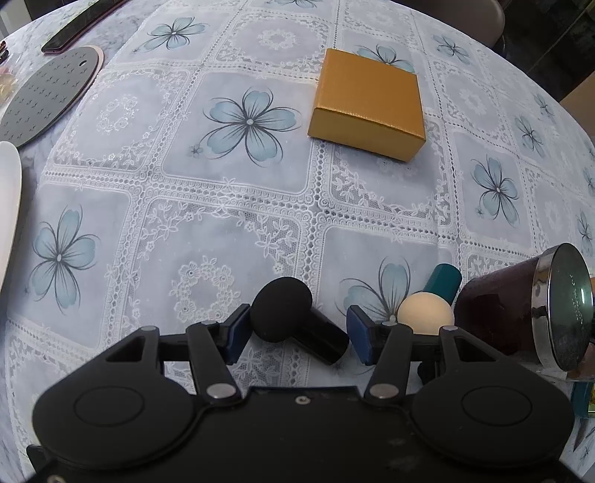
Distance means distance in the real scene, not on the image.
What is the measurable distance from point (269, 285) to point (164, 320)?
75 millimetres

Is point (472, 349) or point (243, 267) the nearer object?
point (472, 349)

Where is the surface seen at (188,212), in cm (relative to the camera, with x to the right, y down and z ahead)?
(-7.8, -2.2, 17.5)

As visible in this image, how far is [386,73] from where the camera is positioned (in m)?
0.196

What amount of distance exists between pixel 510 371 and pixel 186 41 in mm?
357

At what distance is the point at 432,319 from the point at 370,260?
0.196 feet

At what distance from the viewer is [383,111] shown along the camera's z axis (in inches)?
7.15

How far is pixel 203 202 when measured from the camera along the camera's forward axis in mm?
179

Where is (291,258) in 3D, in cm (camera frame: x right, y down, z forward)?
(-0.8, 0.8, 17.9)

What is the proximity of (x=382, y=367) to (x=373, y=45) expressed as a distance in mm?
337

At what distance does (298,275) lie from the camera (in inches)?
6.96

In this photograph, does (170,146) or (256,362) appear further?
(170,146)

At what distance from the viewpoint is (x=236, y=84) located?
20.9 cm

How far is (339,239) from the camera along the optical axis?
0.188 m

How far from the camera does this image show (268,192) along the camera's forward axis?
7.38 inches

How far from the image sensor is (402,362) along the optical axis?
2.92 inches

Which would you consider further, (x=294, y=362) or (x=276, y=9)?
(x=276, y=9)

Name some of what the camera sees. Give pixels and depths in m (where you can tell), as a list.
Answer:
- gold box [368, 106]: 0.180 m
- mirrored lid [563, 308]
- grey perforated mat [48, 93]
- teal handle [443, 282]: 0.172 m
- black sponge-headed applicator [294, 322]: 0.139 m
